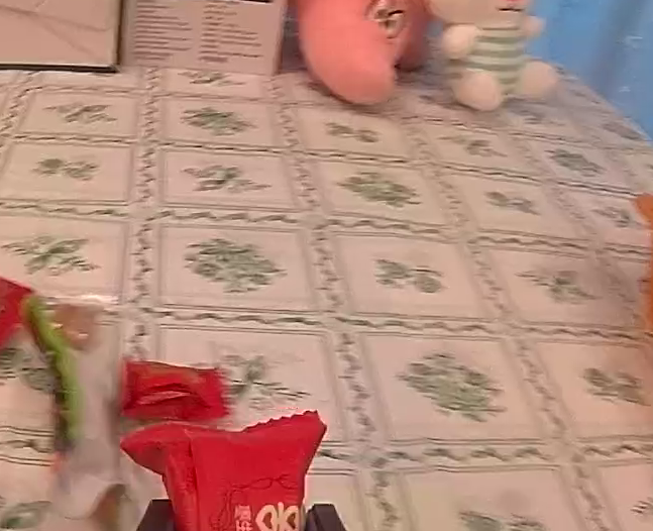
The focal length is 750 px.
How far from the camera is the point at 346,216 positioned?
46.2cm

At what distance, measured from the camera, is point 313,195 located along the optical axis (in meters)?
0.47

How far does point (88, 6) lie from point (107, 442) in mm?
405

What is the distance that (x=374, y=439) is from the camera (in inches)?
12.77

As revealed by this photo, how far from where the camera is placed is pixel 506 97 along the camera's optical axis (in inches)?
26.49

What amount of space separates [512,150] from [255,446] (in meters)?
0.50

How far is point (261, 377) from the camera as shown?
1.123ft

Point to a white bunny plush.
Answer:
(483, 0)

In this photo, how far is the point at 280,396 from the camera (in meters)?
0.34

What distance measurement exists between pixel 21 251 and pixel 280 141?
21.5 cm

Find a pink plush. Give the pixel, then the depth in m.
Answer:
[355, 0], 0.614 m

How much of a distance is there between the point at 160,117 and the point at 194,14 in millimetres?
118

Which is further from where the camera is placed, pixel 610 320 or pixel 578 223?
pixel 578 223

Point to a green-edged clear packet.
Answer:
(74, 405)

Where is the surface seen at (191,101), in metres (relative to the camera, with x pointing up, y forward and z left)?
(0.127, 0.563, 0.101)

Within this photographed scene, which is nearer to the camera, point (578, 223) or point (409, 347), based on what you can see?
point (409, 347)

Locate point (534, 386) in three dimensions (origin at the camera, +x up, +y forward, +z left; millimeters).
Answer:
(-60, 374, -107)

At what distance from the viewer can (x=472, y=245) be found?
47.0 centimetres

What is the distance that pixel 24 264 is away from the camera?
1.225ft

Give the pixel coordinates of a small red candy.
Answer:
(170, 391)

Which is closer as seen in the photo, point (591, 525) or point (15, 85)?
point (591, 525)
